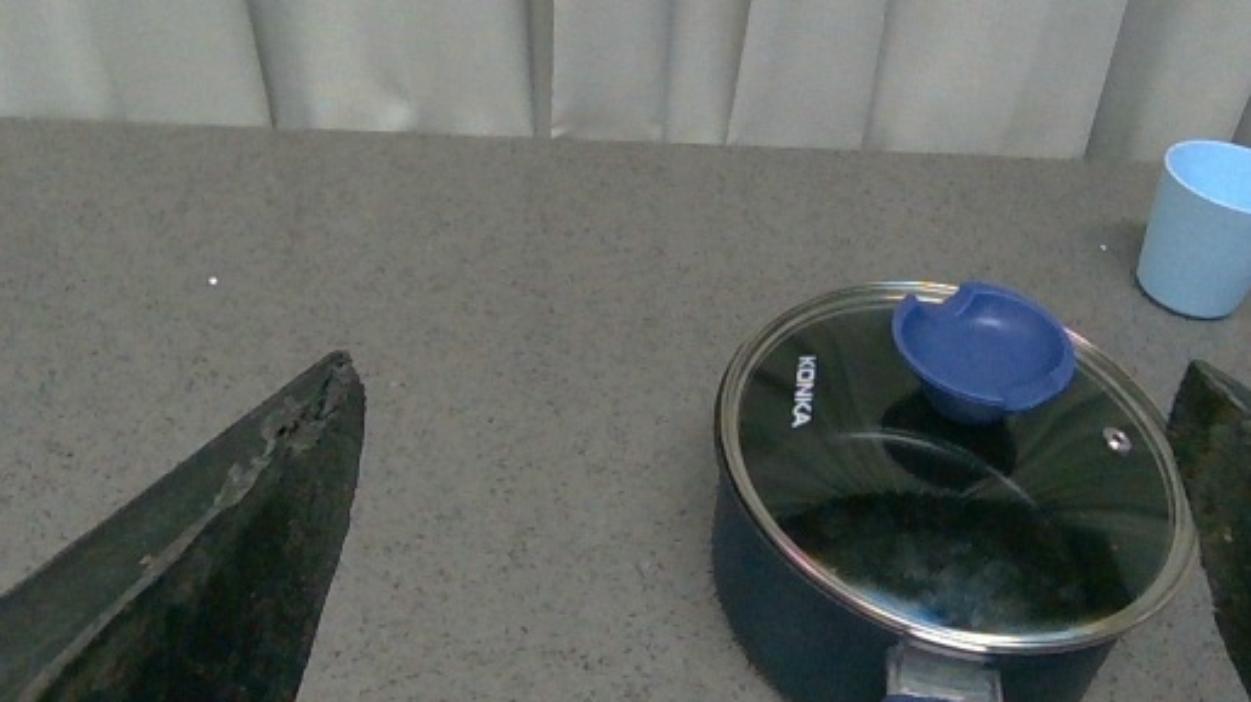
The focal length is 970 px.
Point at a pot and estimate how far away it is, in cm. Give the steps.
Location: (931, 574)
Opposite edges: (738, 351), (1102, 658)
Size in pixels = √((1102 − 738)² + (658 − 351)²) = 476 px
Real size ≈ 16.2 cm
Depth = focal length × real size / size in pixels = 970 × 16.2 / 476 = 33.0 cm
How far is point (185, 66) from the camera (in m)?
0.649
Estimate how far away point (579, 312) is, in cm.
53.5
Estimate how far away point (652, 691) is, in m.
0.357
